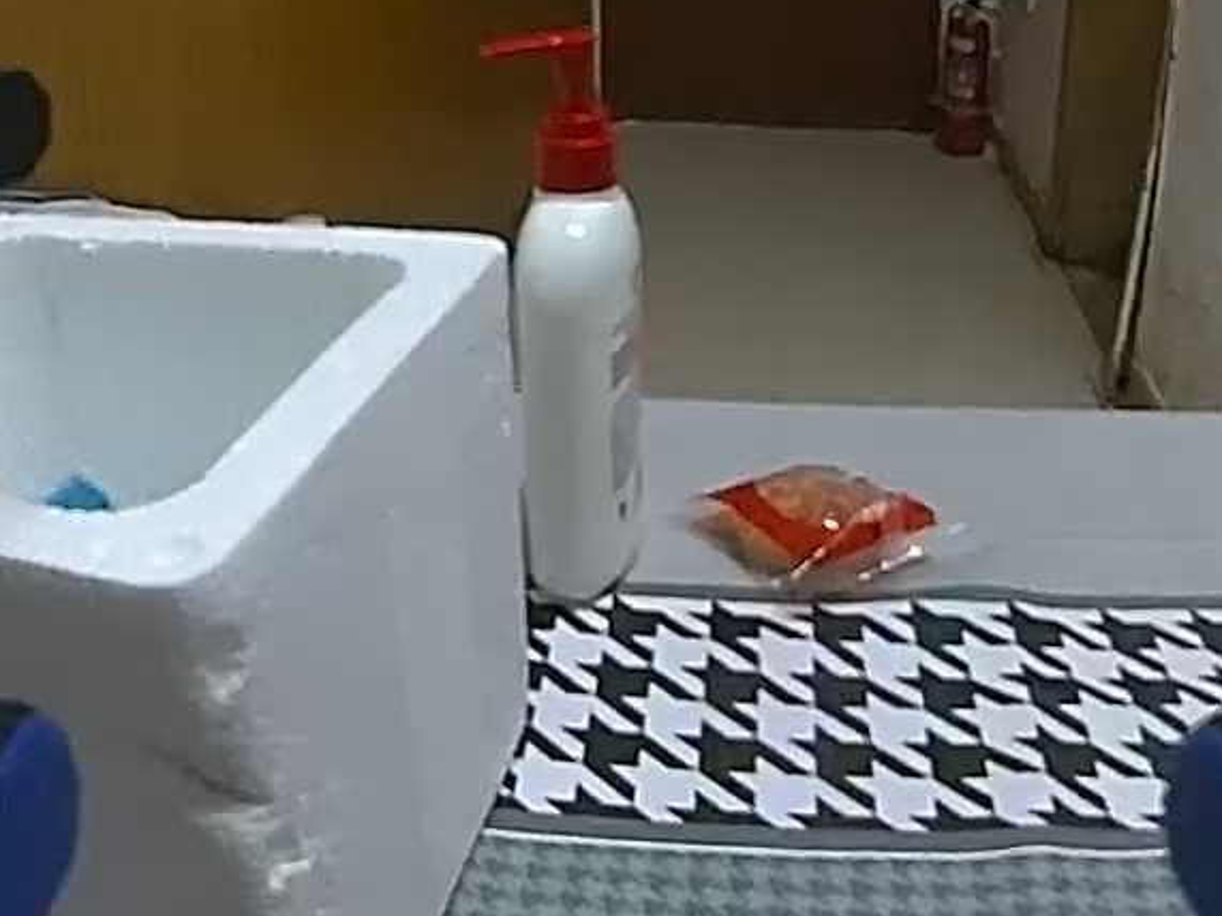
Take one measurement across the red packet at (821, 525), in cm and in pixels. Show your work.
True span ≈ 7.1 cm
Endpoints: (736, 552), (917, 497)
Span in pixels = √((917 - 736)² + (552 - 497)²) = 189 px
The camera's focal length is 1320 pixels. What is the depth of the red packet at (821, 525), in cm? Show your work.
Distance = focal length × true span / span in pixels = 1320 × 7.1 / 189 = 49.6 cm
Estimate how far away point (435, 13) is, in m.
2.264
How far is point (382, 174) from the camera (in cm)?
200.5
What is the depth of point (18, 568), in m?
0.205
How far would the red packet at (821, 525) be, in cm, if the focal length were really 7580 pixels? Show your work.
Distance = focal length × true span / span in pixels = 7580 × 7.1 / 189 = 284.8 cm
